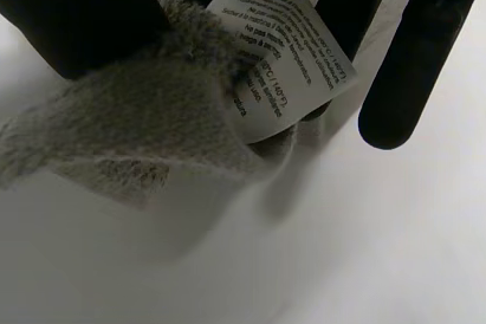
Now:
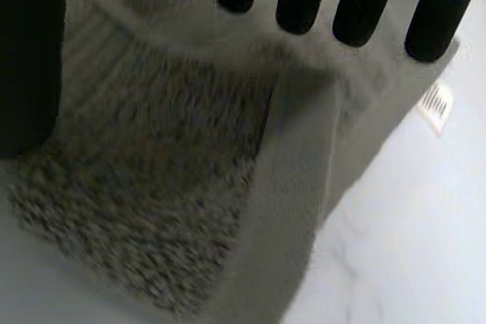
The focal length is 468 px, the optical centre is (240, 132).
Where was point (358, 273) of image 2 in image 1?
out of view
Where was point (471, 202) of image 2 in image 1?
out of view
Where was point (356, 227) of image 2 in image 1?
out of view
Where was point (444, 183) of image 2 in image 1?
out of view
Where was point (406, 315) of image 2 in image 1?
out of view
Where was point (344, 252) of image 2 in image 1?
out of view
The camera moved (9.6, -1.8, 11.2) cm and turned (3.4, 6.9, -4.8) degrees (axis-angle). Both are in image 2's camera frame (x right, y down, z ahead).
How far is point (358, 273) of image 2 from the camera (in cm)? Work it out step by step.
Same point in image 1: out of view, so can't triangulate
Depth ≈ 19.9 cm
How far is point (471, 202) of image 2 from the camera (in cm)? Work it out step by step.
Same point in image 1: out of view, so can't triangulate
Depth ≈ 28.0 cm
